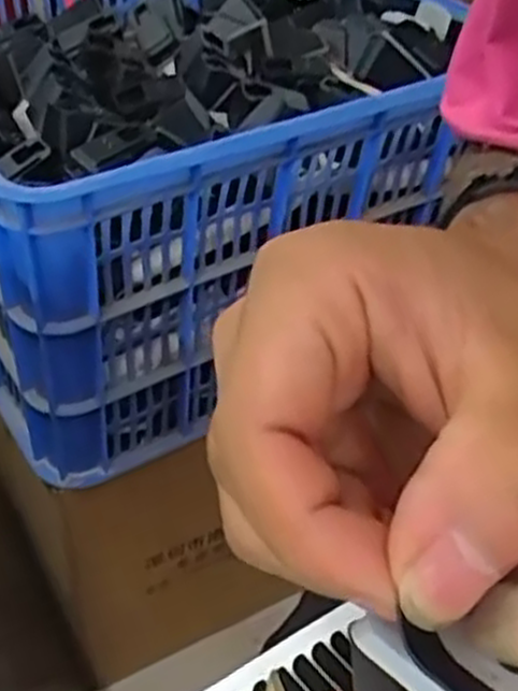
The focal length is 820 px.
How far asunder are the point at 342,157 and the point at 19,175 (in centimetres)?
24.0

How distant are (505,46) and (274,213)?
30.7 cm

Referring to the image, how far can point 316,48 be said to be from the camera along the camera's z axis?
2.511 feet

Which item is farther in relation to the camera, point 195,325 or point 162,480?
point 162,480

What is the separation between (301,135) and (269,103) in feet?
0.288

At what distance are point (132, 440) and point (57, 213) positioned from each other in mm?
264

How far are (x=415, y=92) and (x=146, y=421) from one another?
13.24 inches

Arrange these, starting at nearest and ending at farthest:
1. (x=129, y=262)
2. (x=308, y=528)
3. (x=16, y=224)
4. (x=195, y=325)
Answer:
(x=308, y=528) → (x=16, y=224) → (x=129, y=262) → (x=195, y=325)

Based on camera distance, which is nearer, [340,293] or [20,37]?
[340,293]

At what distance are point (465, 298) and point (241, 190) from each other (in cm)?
44.2

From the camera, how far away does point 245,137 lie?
545 mm

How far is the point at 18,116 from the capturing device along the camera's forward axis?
0.694 m

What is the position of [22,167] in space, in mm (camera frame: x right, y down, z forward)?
(-175, -132, 599)

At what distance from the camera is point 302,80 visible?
0.717 meters

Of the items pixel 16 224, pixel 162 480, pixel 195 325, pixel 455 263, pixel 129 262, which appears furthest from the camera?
pixel 162 480

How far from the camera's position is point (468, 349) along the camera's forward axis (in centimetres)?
16.6

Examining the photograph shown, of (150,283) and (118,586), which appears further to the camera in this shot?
(118,586)

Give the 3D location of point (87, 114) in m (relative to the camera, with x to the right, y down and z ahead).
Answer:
(-0.130, -0.174, 0.616)

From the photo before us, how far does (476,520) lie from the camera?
14.1 centimetres

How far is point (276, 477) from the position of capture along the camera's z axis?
0.145m

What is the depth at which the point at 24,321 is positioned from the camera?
573 millimetres

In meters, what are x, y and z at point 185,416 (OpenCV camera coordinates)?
(-0.066, 0.063, 0.728)

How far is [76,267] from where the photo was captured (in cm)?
54.0
